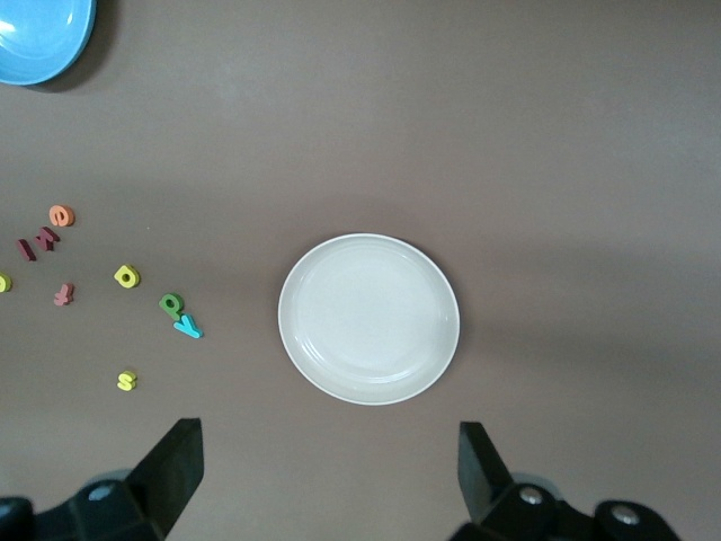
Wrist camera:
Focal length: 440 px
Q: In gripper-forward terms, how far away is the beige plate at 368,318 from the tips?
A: 32.7 centimetres.
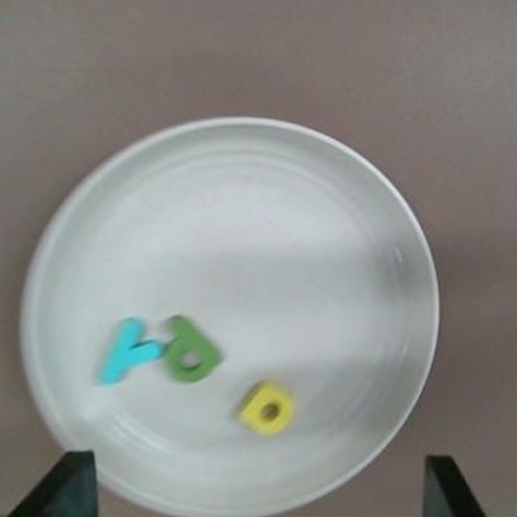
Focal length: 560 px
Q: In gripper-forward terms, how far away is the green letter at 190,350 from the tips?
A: 12.1 centimetres.
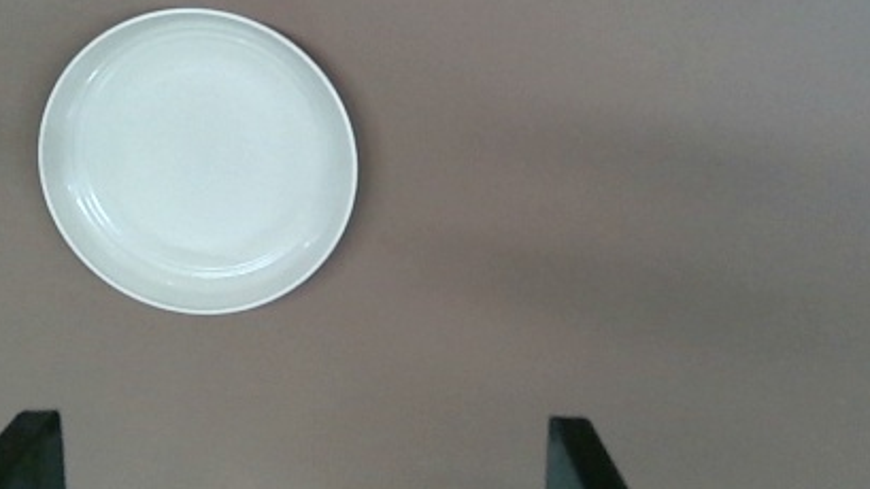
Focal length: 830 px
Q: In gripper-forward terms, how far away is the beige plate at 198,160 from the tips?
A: 37.0 centimetres.
